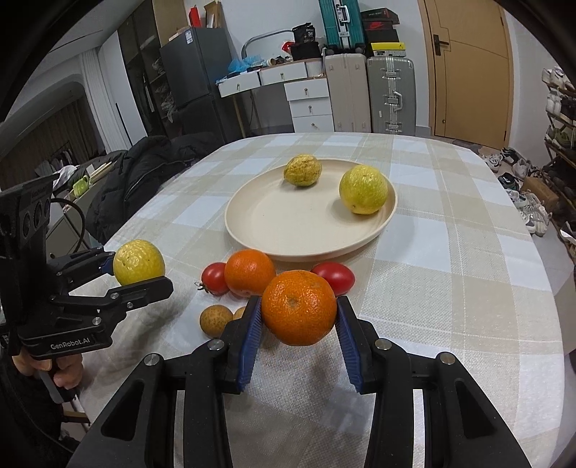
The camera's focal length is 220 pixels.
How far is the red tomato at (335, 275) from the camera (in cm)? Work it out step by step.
True span: about 3.4 cm
Endpoints: (323, 263), (350, 289)
Apparent span = sqrt((350 - 323)^2 + (289 - 263)^2) = 37 px
Distance = focal length * true span / apparent span = 220 * 3.4 / 37 = 20.2 cm
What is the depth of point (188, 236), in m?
0.323
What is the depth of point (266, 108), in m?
2.689
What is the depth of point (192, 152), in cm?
92.5
